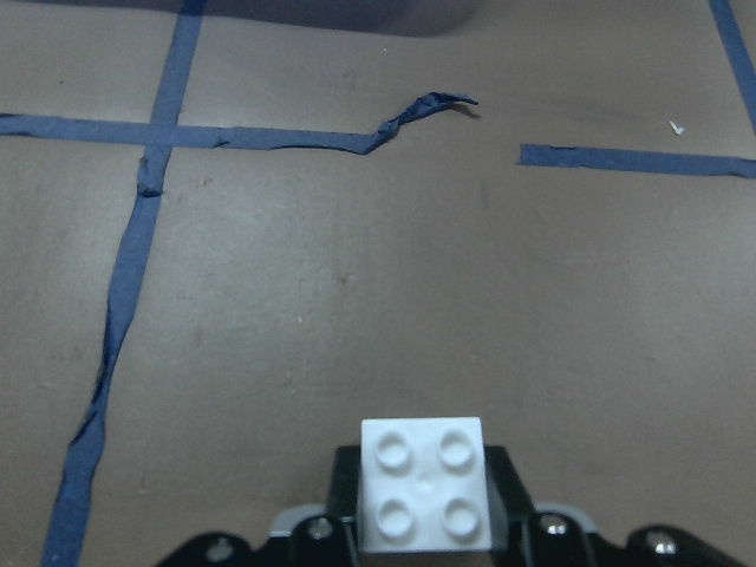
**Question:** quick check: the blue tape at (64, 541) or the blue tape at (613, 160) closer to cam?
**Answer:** The blue tape at (64, 541).

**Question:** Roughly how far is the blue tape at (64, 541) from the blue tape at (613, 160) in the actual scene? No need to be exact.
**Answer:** 22 centimetres.

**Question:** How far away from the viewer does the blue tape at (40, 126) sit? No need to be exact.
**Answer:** 20 centimetres.

